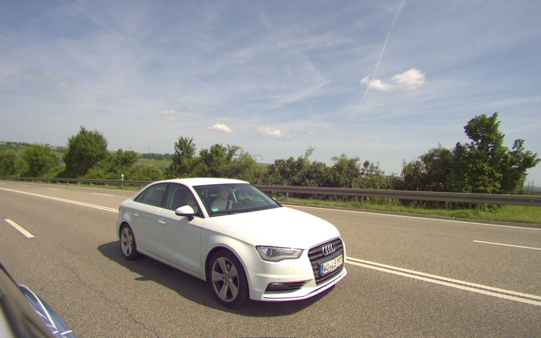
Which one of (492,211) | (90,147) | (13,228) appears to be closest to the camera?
(13,228)

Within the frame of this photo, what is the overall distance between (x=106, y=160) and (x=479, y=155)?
44871 mm

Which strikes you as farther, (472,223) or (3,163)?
(3,163)

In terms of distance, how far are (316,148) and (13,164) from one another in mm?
76118

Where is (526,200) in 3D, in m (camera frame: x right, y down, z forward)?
(7.89, 0.97, 8.53)

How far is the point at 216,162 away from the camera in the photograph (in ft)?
73.4

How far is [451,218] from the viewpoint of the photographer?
929 cm

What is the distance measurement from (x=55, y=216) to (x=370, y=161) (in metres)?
14.3

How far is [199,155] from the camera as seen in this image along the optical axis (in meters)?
24.0

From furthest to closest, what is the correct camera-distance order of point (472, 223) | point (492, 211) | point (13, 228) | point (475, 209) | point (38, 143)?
point (38, 143)
point (492, 211)
point (475, 209)
point (472, 223)
point (13, 228)

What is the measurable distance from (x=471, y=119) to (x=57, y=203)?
20.3 m

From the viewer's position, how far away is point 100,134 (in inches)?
1687

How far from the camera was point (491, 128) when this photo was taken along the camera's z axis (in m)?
11.4

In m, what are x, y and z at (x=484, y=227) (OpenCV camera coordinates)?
(6.24, 1.66, 8.05)

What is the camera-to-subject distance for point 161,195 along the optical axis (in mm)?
6165

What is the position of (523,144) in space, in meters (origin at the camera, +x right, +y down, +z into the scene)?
(10.07, -0.91, 11.01)

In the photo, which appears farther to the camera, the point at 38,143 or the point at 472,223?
the point at 38,143

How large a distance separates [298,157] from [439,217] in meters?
9.77

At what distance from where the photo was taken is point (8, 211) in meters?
11.7

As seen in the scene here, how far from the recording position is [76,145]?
136 ft

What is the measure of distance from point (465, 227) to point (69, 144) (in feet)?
157

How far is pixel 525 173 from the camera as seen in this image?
1067cm

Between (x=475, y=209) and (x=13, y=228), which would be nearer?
(x=13, y=228)
